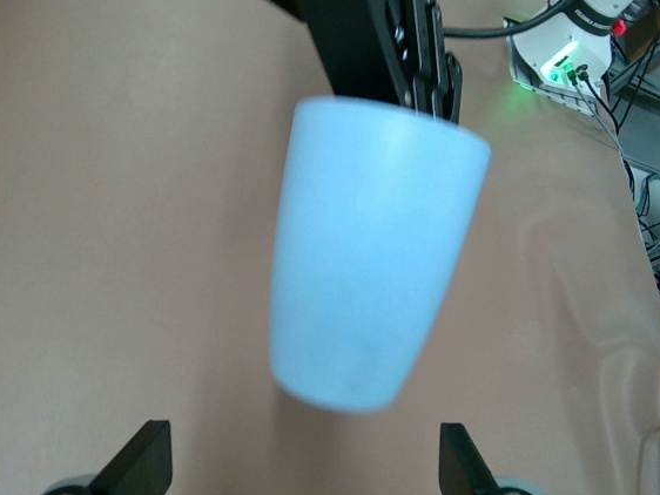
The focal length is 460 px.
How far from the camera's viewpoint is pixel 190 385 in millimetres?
446

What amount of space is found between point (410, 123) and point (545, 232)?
0.672m

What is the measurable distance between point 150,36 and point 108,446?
504 mm

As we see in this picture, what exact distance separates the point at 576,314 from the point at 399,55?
61.3 cm

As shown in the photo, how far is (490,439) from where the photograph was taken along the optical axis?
0.538 m

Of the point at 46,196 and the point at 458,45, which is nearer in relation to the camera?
the point at 46,196

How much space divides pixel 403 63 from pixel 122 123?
43.9 cm

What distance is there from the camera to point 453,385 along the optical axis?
21.72 inches

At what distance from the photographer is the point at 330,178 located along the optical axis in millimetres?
155

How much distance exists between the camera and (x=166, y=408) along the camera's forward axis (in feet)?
1.409

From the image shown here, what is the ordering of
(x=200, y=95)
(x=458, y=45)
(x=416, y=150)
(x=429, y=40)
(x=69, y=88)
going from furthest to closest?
(x=458, y=45) → (x=200, y=95) → (x=69, y=88) → (x=429, y=40) → (x=416, y=150)

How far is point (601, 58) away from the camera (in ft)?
3.010

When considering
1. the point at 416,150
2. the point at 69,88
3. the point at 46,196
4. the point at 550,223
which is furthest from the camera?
the point at 550,223

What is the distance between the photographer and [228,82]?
2.046 feet

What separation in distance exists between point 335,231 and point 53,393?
1.229 feet

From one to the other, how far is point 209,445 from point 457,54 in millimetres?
776

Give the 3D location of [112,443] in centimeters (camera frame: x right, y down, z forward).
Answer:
(-19.5, 17.6, 40.2)

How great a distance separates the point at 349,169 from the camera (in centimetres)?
15.2

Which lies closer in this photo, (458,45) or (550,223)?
(550,223)

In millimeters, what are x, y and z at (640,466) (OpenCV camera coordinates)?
(424, 299, 603)

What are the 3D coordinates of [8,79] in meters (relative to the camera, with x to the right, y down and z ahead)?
(-0.358, -0.188, 0.513)

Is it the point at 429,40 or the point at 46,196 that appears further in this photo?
the point at 46,196

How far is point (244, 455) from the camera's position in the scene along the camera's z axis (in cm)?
43.6
